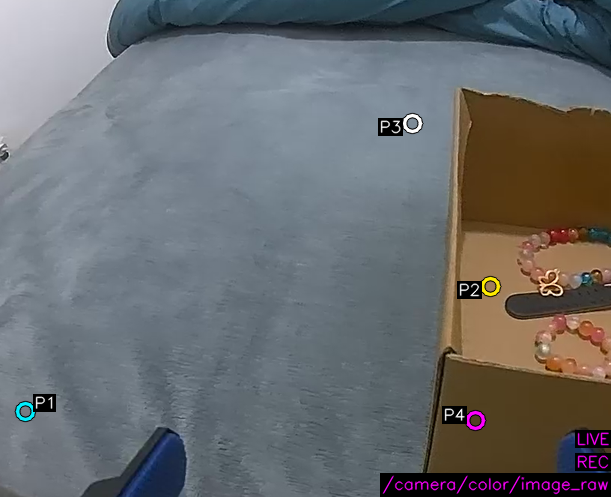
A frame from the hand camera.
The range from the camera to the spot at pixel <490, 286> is 29.4 cm.
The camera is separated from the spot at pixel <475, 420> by 15.0 cm.
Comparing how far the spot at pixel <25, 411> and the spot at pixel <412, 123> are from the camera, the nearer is the spot at pixel <25, 411>.
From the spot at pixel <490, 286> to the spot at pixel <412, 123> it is 23.6 cm.
